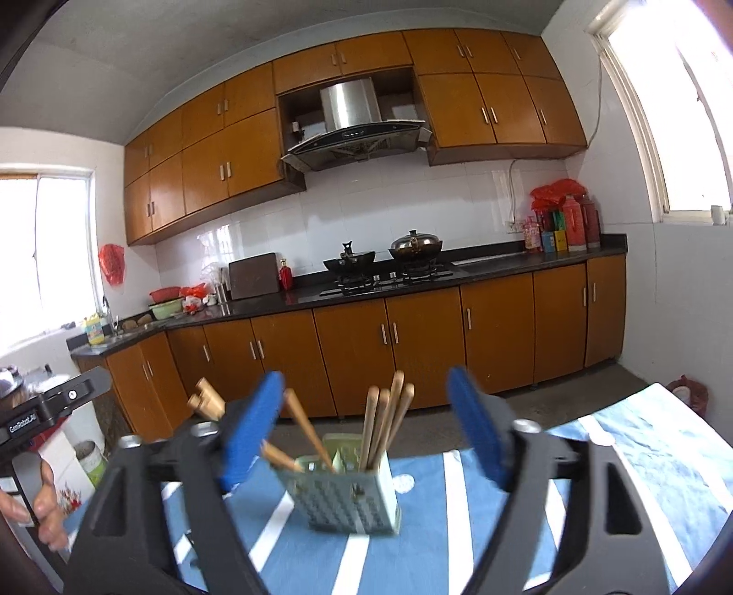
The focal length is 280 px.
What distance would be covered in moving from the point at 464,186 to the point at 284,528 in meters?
2.003

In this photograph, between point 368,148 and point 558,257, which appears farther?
point 368,148

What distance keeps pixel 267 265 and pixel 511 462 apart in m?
2.071

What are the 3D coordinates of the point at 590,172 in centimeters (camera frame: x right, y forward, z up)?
(152.9, 133.5, 85.2)

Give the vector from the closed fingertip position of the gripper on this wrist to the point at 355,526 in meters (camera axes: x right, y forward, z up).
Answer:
(-0.015, 0.149, -0.261)

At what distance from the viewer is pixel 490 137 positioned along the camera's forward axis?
1.353 meters

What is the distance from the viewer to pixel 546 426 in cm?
110.1

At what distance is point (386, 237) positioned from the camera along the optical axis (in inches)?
74.45

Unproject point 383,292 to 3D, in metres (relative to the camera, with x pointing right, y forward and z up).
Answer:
(0.082, 1.384, 0.026)

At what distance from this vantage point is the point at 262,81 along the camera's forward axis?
141.1 cm

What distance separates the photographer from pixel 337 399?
60.63 inches

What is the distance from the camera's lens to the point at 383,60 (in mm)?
1319

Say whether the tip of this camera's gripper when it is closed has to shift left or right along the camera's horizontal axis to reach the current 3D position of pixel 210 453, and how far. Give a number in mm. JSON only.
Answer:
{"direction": "left", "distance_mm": 51}

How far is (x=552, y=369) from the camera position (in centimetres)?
136.4

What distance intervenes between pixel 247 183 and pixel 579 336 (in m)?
2.220

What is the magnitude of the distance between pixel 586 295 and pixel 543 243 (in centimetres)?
51.7

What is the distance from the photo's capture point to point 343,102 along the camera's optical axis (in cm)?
144.8

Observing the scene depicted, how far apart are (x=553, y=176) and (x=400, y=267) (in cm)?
141.7

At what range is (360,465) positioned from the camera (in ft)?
0.813

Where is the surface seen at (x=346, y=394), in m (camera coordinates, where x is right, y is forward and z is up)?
(-0.111, 1.527, -0.547)

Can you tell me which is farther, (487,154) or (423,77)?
(487,154)

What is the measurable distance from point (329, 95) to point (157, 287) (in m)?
2.212

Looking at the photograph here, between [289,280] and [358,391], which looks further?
[289,280]

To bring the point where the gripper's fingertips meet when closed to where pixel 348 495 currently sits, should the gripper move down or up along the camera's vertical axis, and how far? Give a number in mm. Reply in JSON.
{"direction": "down", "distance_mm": 187}

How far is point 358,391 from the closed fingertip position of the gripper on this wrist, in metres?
1.469
